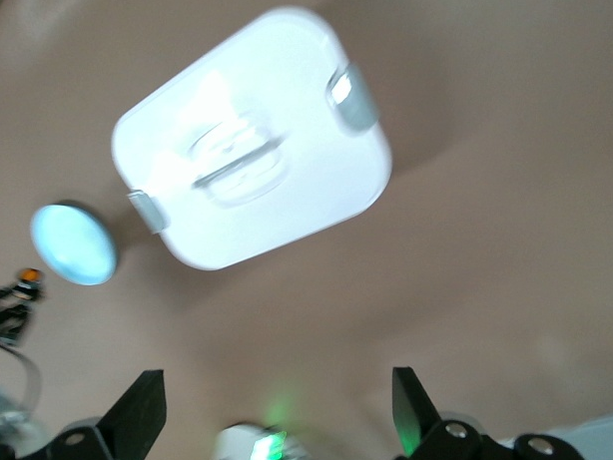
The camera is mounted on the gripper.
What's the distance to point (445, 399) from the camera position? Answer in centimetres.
~74.8 cm

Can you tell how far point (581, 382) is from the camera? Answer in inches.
~26.0 in

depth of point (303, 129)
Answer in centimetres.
~43.7 cm

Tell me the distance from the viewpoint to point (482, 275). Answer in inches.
~24.5 in

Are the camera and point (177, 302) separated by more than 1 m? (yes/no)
No

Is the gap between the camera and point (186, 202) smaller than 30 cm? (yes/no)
No

